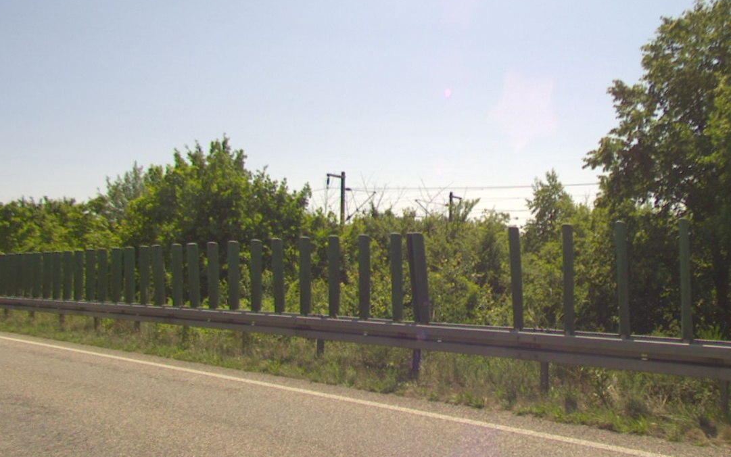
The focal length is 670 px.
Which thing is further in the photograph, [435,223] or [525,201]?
[435,223]

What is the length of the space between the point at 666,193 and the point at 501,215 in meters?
12.4

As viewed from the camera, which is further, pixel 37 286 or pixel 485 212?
pixel 485 212

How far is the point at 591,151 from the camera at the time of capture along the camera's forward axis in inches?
515

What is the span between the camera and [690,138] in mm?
14634

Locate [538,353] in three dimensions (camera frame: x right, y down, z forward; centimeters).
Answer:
(192, 134, 728)

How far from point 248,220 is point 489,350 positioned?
17779 millimetres

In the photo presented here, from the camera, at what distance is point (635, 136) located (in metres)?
13.3

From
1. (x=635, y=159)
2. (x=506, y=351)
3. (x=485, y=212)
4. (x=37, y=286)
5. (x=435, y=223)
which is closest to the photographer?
(x=506, y=351)

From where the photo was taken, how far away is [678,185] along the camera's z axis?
1433 cm

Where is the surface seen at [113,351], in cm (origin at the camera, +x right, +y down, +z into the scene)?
(-456, 219, 1271)

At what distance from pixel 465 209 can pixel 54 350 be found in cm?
2176

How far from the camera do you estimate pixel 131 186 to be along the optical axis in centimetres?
4459

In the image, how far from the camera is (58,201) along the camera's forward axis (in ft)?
178

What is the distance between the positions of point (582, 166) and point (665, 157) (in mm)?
1746

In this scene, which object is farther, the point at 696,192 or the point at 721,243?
the point at 696,192

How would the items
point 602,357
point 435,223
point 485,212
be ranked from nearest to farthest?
point 602,357 < point 485,212 < point 435,223

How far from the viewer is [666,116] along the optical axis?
1377cm

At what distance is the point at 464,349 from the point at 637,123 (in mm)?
7315

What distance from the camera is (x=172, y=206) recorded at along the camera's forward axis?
994 inches

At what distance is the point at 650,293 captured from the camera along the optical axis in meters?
13.9

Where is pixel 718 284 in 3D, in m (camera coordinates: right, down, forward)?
(7.34, 1.12, 13.41)

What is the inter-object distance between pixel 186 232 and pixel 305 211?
4.16m
